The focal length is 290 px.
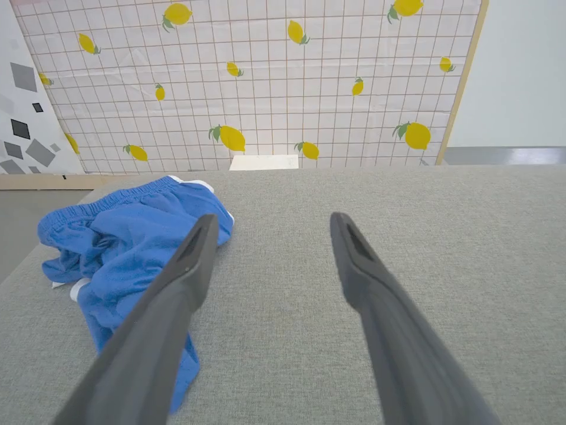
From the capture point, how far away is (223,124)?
90.7 cm

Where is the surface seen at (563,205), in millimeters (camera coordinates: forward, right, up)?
(362, 341, 9)

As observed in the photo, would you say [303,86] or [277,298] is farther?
[303,86]

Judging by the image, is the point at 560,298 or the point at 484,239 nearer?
the point at 560,298

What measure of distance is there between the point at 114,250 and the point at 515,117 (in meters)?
1.34

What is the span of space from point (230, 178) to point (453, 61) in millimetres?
741

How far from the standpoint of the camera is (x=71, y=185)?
107.3 cm

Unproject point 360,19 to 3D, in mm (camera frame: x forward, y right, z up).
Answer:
(734, 199, 498)

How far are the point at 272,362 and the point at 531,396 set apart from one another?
0.579ft

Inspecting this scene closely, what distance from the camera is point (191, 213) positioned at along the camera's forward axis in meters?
0.28

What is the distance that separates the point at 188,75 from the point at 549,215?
85.2 cm

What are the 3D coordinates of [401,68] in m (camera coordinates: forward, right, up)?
(0.806, 0.326, 0.399)

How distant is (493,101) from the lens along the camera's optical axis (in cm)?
103.5

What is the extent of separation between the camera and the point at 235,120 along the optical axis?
90.0 cm

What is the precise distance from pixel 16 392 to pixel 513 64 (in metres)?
1.37

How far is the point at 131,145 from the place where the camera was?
957mm

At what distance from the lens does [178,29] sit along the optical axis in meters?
0.74

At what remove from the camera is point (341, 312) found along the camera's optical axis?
24.7cm

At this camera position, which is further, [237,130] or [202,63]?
[237,130]

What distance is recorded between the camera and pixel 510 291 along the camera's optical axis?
26.2cm

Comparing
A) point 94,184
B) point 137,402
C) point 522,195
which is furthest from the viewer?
point 94,184

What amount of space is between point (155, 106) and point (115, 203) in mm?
734

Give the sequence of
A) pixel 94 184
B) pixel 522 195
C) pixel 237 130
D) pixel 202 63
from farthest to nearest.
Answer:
pixel 94 184 > pixel 237 130 > pixel 202 63 > pixel 522 195
